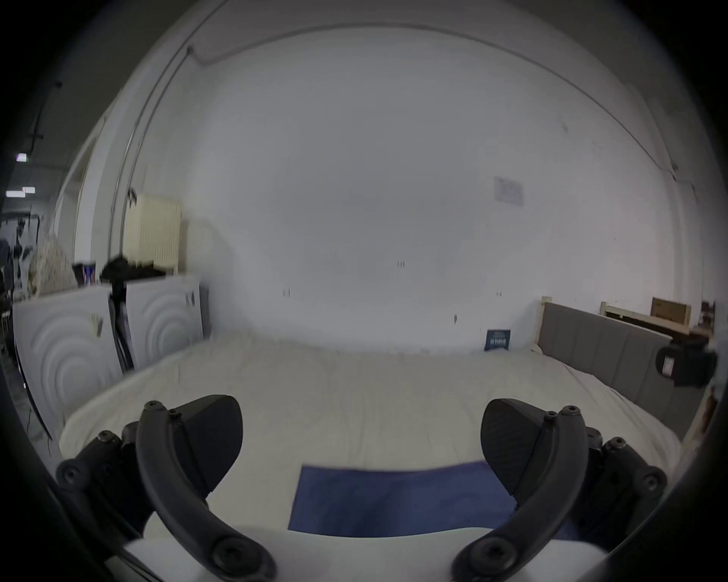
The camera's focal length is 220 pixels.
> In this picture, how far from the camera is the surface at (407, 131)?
About 103.9 centimetres.
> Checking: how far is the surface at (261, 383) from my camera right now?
About 68.6 centimetres.
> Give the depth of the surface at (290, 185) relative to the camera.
About 112.9 centimetres.
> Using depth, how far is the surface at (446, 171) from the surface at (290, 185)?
About 91.6 centimetres.
